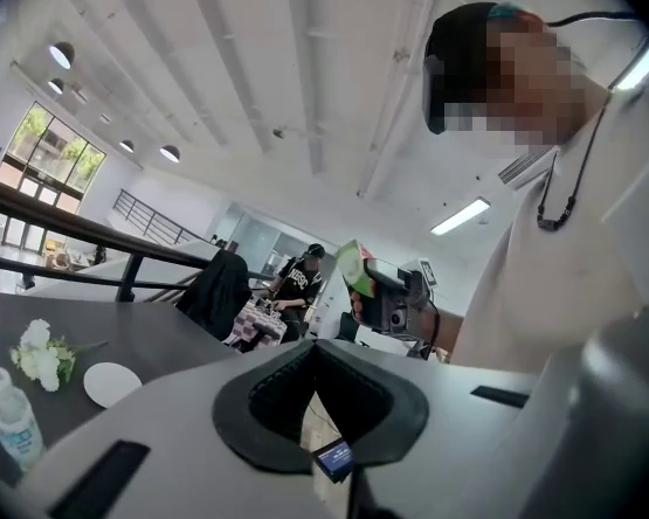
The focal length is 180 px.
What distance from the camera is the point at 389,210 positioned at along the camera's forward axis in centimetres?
388.2

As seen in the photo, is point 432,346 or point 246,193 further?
point 246,193

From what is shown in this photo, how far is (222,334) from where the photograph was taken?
35.80 inches

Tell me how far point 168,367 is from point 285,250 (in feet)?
13.616

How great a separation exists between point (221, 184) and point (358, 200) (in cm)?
339.4

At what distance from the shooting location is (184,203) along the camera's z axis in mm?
3805

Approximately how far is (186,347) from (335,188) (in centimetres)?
398.7

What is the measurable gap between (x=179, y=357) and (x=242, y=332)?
88.6 centimetres

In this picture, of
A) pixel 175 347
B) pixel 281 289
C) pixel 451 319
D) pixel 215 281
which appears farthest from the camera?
pixel 281 289

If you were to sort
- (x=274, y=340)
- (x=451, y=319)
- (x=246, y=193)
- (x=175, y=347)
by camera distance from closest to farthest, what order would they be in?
(x=451, y=319) < (x=175, y=347) < (x=274, y=340) < (x=246, y=193)

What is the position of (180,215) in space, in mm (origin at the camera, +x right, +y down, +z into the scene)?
(-3769, -1134, 3766)

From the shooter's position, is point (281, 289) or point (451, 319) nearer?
point (451, 319)

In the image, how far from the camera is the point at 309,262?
193.1 cm

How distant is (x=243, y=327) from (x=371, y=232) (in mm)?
3286

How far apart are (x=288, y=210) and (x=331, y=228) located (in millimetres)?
1071

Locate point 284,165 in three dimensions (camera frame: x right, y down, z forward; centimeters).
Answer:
(-92.1, -220.8, 376.5)

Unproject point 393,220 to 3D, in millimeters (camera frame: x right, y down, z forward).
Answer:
(1596, -897, 3889)

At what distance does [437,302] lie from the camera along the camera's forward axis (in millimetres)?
3582

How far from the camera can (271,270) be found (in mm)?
4561

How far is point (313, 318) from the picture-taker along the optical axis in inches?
146.79

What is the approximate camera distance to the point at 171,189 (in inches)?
151.84

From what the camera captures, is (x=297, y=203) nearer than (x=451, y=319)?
No

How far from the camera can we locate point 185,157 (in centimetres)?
379.8
